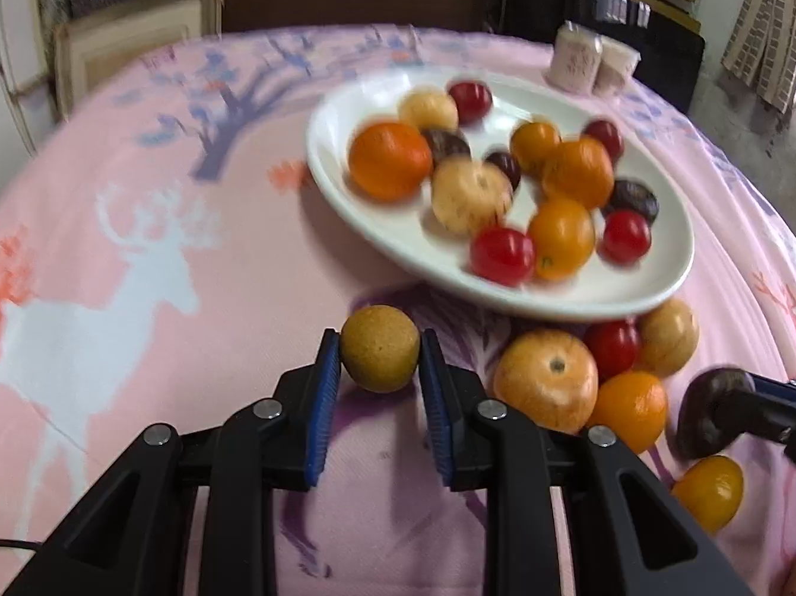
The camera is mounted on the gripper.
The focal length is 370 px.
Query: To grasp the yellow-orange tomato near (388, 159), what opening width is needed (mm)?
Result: 41 mm
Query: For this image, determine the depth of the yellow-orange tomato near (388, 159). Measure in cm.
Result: 17.6 cm
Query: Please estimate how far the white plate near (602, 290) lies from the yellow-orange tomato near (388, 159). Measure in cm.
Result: 13.0 cm
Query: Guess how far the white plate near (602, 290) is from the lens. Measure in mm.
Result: 164 mm
